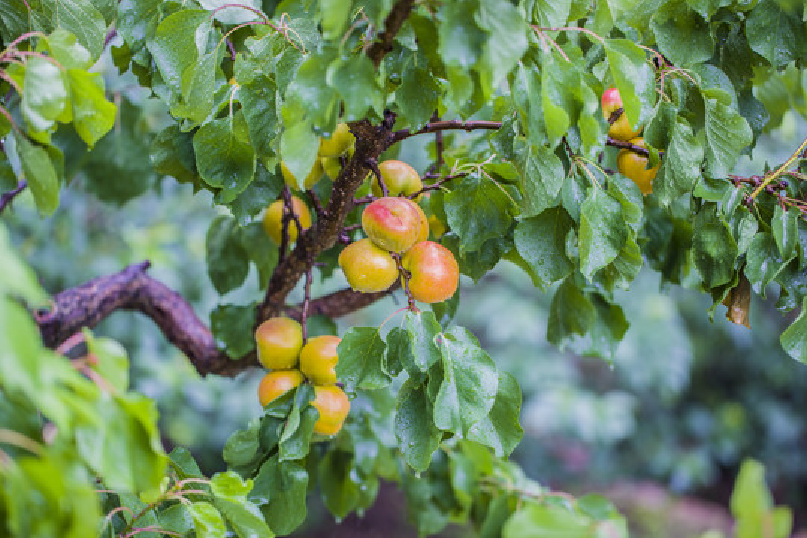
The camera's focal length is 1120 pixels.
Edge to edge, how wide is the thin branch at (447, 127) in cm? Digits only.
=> 0.7
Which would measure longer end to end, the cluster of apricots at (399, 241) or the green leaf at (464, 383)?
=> cluster of apricots
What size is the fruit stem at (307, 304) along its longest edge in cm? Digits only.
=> 6.2
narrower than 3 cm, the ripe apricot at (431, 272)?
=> no
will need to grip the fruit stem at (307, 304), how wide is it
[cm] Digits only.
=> 0.5
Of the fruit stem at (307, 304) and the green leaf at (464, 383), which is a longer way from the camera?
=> fruit stem
